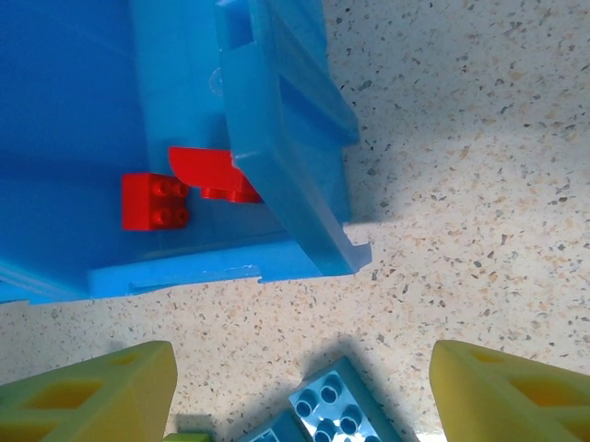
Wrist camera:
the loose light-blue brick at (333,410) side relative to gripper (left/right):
right
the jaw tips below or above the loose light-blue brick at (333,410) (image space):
above
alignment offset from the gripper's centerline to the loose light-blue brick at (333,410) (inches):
right by 0.6, then down by 3.3
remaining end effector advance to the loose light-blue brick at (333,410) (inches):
1.9
